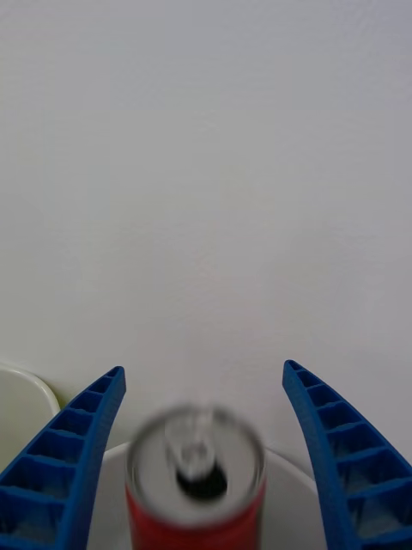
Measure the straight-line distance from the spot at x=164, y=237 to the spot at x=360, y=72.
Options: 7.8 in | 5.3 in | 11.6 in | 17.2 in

5.3 in

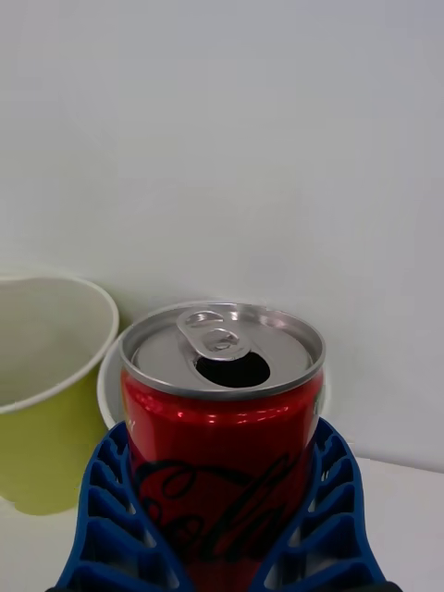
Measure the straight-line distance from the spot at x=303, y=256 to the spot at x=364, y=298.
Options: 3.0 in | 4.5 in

3.0 in

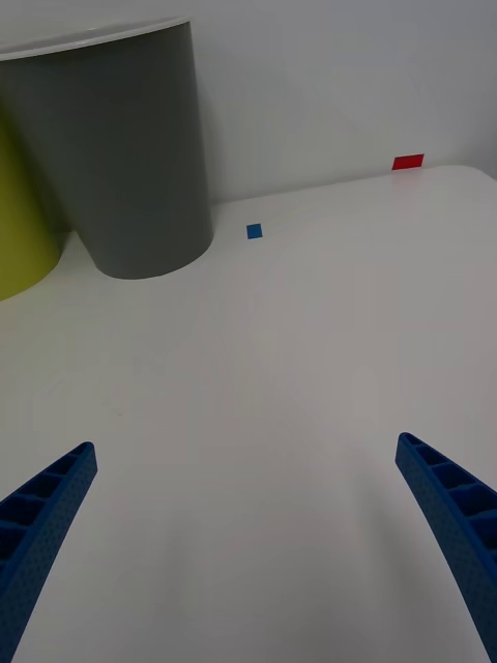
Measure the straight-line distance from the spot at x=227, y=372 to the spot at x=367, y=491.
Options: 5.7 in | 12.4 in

5.7 in

